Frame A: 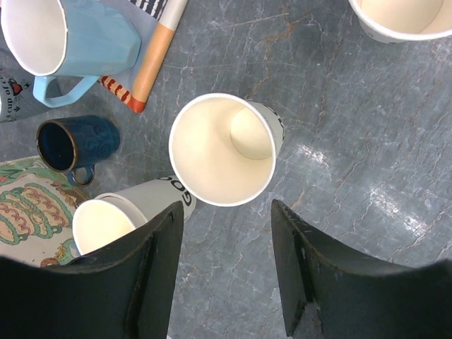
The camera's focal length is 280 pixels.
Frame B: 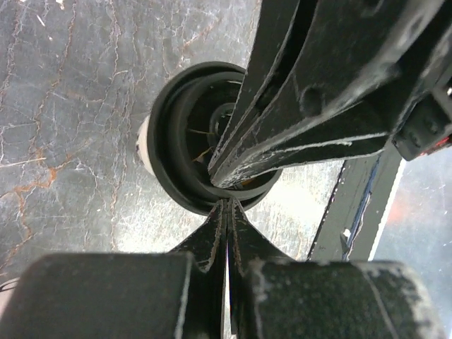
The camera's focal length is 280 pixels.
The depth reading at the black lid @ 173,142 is 5.5 inches.
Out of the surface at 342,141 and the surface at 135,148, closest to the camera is the surface at 342,141.
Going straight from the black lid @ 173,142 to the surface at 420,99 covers 4.1 inches.
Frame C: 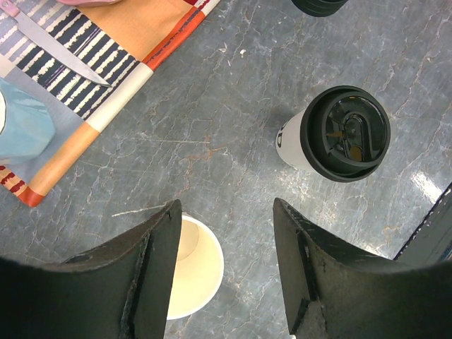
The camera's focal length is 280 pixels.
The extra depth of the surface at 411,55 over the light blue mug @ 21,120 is 6.7 inches.
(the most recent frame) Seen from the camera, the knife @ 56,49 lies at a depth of 12.0 inches.
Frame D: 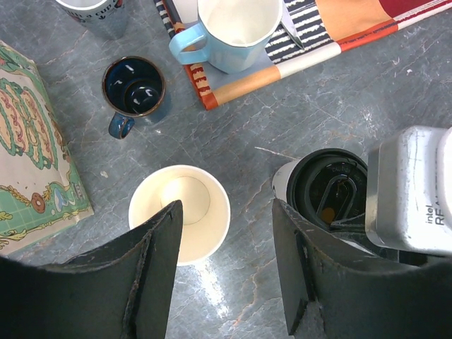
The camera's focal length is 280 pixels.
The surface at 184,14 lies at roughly 14.2 inches from the camera.
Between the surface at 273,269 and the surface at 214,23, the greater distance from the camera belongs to the surface at 273,269.
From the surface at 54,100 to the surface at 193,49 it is 7.5 inches.
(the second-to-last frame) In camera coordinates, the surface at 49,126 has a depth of 10.9 inches.
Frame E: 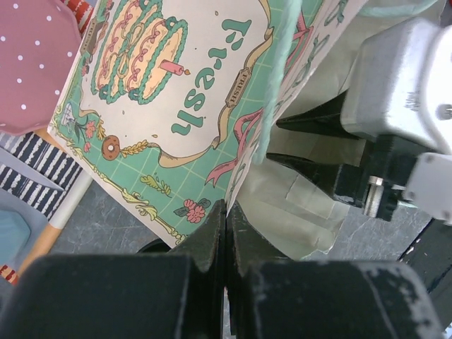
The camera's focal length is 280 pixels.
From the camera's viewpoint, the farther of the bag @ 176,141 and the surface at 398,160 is the bag @ 176,141.
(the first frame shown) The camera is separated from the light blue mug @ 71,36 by 9.3 inches.
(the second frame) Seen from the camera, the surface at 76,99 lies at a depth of 8.7 inches.
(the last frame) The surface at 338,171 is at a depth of 6.3 inches.
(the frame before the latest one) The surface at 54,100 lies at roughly 13.7 inches from the camera.
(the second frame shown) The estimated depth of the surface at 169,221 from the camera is 10.4 inches.
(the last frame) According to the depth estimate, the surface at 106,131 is 8.3 inches from the camera.
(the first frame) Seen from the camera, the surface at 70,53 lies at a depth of 9.5 inches.
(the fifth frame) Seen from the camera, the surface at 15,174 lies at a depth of 15.0 inches.
